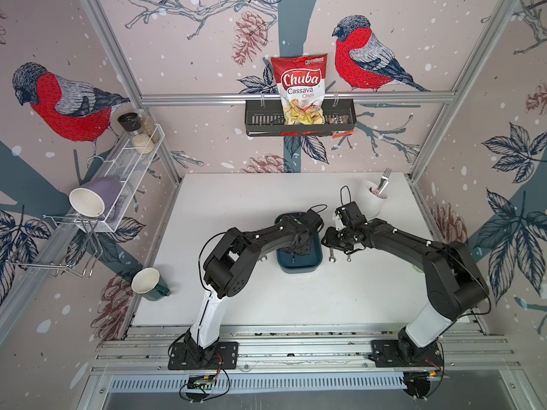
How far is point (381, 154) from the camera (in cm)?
121.2
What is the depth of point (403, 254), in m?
0.57
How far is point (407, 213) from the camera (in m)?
1.09
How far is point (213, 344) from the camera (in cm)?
66.3
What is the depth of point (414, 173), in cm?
123.5
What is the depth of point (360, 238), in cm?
68.4
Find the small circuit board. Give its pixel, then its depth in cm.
(205, 382), 70.8 cm
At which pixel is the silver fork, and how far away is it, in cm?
(384, 179), 105.4 cm
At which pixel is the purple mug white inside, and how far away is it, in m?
(104, 190), 0.681 m
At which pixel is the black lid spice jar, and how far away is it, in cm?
(141, 144), 84.6 cm
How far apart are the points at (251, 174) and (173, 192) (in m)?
0.40
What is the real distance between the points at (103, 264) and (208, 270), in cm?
46.6
